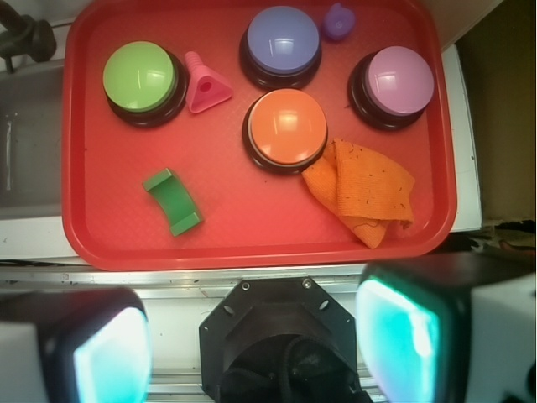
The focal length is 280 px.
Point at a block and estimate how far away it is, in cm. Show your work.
Pixel: (171, 201)
Opposite edges: (162, 208), (188, 192)
Apparent size = √((188 − 162)² + (208 − 192)²) = 31 px
Physical size ≈ 3.0 cm
Distance = focal length × physical size / apparent size = 280 × 3.0 / 31 = 27.1 cm
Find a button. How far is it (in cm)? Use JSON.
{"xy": [140, 81], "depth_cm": 25.8}
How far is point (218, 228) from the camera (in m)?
0.286
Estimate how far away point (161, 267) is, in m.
0.272
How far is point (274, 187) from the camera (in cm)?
28.8
